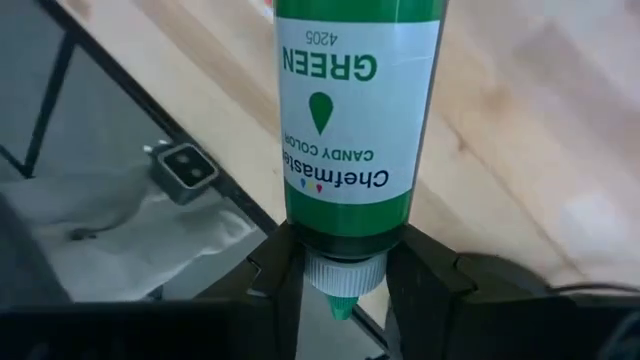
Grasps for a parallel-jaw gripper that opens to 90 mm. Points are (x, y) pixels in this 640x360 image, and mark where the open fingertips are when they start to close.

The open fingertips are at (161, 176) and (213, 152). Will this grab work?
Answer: Yes

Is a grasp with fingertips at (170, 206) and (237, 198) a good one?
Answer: No

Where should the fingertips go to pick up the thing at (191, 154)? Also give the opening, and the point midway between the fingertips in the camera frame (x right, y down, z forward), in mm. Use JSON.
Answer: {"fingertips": [[172, 124], [207, 208]], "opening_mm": 88, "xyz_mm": [-124, -10, 316]}

